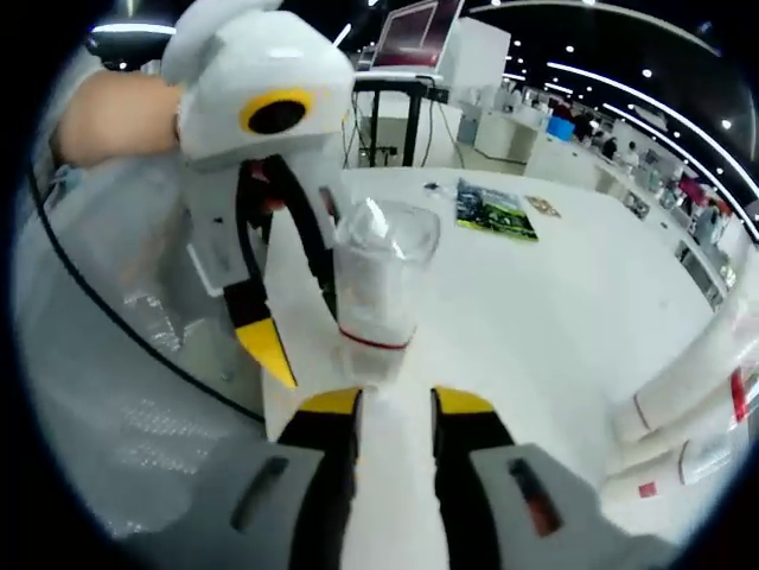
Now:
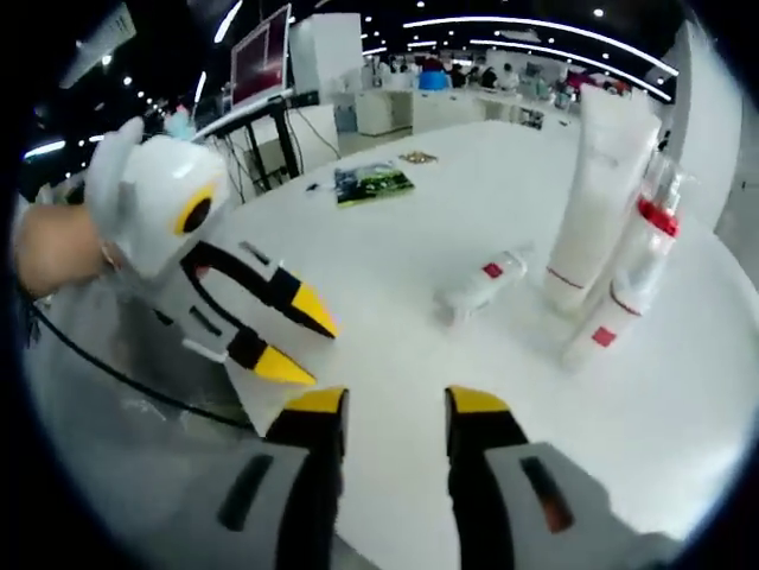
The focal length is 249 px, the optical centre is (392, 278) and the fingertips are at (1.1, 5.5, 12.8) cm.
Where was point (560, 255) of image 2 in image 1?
[650, 389]
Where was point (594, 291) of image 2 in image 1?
[658, 439]
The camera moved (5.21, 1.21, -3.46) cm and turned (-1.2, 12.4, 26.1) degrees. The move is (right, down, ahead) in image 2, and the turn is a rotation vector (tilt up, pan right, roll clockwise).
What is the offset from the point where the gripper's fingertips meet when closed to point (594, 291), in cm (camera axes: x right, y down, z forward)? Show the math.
In image 1: (658, 439)
Lens distortion: too large to triangulate
Estimated depth ≈ 15.7 cm
Right of the camera ≈ 16.9 cm
Down from the camera ≈ 1.1 cm
Offset = (right, down, depth) − fingertips = (16.9, 1.1, 15.7) − (1.1, 5.5, 12.8) = (15.8, -4.4, 2.9) cm
Is that point where the fingertips would close? no
